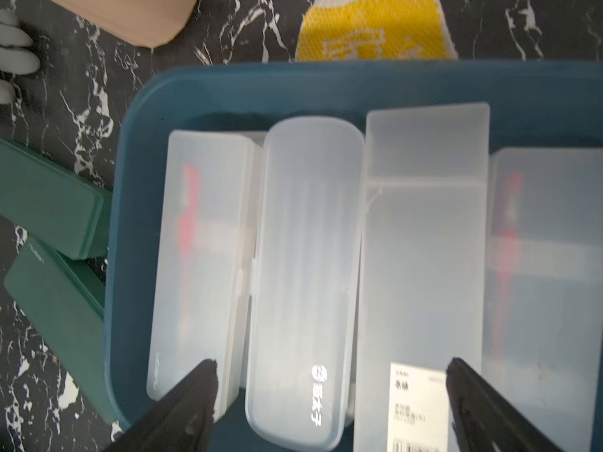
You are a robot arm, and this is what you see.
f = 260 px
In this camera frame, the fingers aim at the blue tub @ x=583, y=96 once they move up.
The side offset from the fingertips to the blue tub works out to 5 in to the right.
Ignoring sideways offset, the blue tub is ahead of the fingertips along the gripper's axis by 3 in.
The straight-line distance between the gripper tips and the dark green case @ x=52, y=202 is 13 in.
